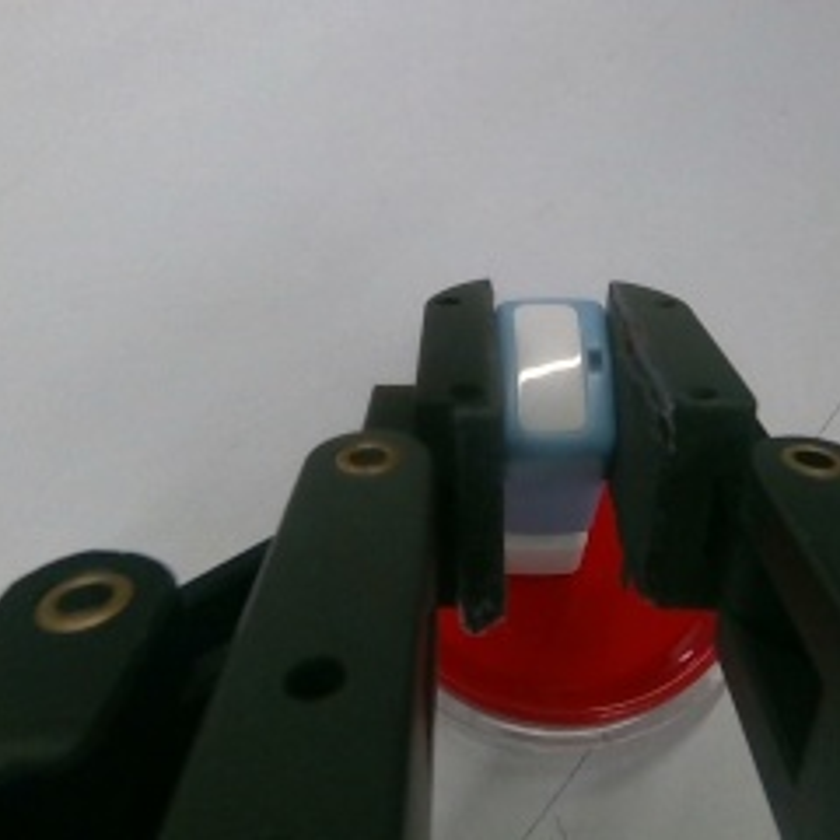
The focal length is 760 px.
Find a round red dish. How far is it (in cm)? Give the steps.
Pixel: (586, 656)
Endpoints: (526, 577), (624, 718)
Span in the image = sqrt((624 - 526)^2 + (718 - 577)^2) = 172 px
Real span ≈ 2.9 cm
Depth = focal length * real span / span in the image = 760 * 2.9 / 172 = 12.8 cm
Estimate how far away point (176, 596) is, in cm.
6.4
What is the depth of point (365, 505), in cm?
7.1
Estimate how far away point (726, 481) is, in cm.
8.4
